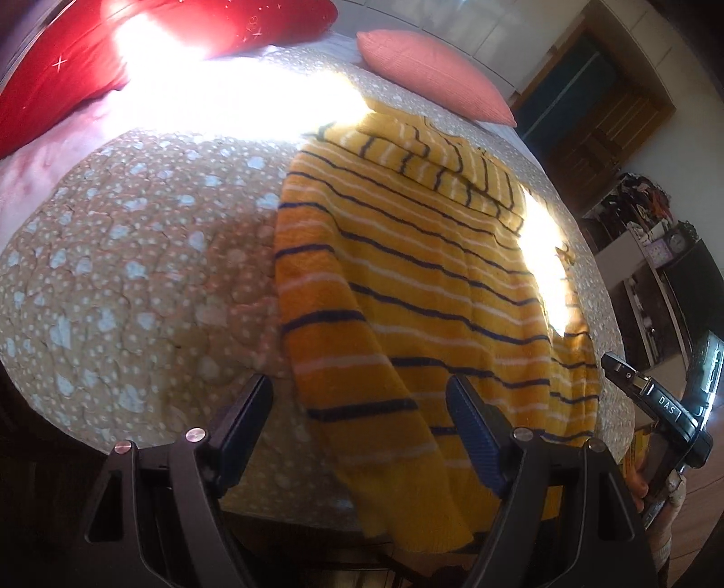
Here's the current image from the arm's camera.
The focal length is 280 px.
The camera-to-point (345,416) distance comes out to 11cm.
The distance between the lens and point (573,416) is 19cm.
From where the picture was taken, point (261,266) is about 15cm away.
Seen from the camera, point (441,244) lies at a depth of 22cm.
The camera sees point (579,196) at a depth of 184cm.
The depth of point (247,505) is 10cm.
